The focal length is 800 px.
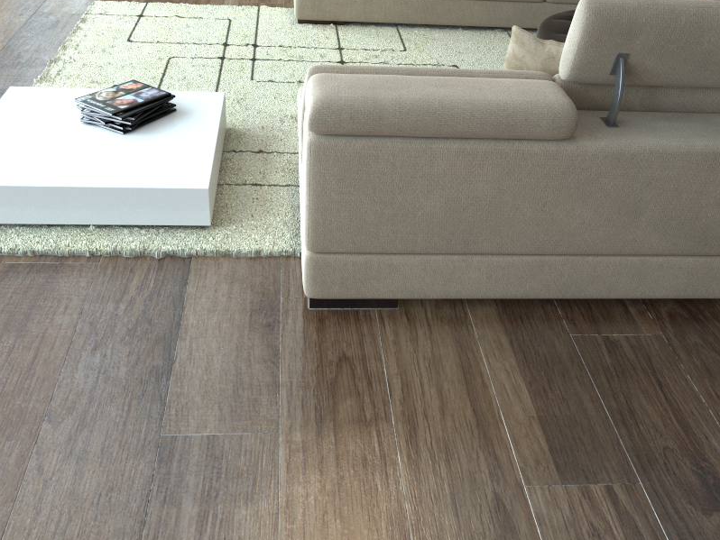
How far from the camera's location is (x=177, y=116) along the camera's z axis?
3260mm

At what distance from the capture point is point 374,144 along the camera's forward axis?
87.2 inches

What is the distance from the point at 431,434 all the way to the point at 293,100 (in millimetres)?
2283

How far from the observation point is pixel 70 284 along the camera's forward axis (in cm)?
257

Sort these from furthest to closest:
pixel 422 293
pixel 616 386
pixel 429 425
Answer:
pixel 422 293, pixel 616 386, pixel 429 425

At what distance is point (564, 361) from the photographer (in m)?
2.38

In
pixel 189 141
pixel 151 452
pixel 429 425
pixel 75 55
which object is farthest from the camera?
pixel 75 55

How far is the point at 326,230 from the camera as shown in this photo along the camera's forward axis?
7.71 feet

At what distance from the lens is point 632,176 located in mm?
2327

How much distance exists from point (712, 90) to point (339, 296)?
1329mm

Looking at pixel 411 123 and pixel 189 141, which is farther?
pixel 189 141

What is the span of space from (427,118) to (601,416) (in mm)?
945

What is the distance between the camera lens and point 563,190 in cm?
233

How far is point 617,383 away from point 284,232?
1.26 metres

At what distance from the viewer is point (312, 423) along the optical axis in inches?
82.8

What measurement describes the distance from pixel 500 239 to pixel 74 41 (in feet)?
10.1

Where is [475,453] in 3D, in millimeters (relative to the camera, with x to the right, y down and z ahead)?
(295, 472, 2043)

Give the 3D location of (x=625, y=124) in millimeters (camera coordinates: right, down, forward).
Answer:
(800, -437, 2397)

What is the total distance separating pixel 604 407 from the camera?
2215 millimetres

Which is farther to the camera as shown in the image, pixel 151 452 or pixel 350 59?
pixel 350 59

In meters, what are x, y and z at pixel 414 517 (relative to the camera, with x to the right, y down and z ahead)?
(0.13, 0.58, 1.86)

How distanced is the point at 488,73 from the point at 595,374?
96 centimetres

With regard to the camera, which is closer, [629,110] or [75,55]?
[629,110]
